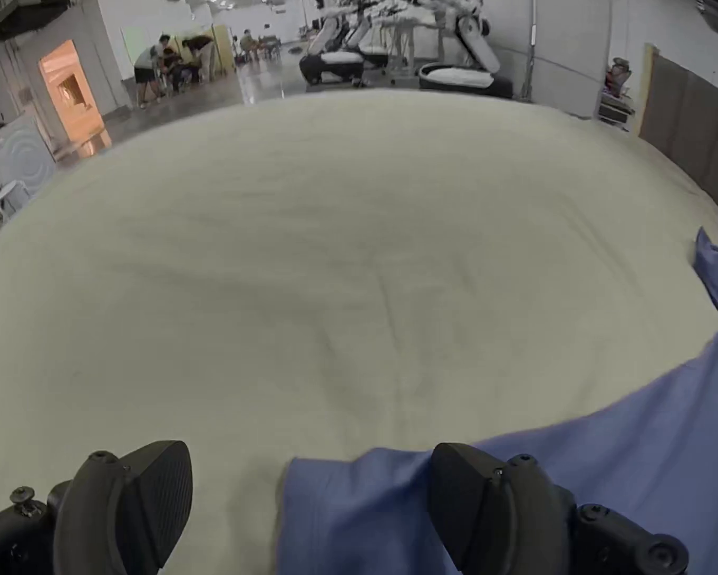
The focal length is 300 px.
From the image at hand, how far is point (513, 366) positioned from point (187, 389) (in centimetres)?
16.9

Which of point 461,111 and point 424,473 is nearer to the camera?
point 424,473

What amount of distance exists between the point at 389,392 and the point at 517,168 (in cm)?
31.6

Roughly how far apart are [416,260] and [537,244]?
0.350 feet

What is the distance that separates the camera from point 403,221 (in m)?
0.227

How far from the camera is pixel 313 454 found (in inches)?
4.38

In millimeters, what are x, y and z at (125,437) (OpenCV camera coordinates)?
(-116, 76, 107)

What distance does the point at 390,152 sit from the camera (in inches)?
12.83

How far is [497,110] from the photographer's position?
1.739ft

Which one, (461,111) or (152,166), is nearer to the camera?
(152,166)

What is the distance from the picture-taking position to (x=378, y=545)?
0.270ft

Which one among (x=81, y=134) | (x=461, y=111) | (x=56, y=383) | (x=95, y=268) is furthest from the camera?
(x=81, y=134)

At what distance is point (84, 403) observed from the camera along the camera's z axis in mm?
115

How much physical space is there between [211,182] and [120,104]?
284.53 inches

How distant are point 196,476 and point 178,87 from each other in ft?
22.363

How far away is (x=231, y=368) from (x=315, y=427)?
5.4 cm

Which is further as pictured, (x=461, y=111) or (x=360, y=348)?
(x=461, y=111)

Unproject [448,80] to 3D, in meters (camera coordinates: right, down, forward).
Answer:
(0.706, -1.493, 1.811)

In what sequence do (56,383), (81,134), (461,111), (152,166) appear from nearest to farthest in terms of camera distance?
(56,383) < (152,166) < (461,111) < (81,134)

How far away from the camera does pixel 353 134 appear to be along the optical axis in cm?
37.5

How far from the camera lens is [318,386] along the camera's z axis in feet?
0.439

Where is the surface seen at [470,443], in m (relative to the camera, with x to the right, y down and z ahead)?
(0.051, 0.066, 0.115)

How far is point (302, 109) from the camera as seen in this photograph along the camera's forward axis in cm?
50.2
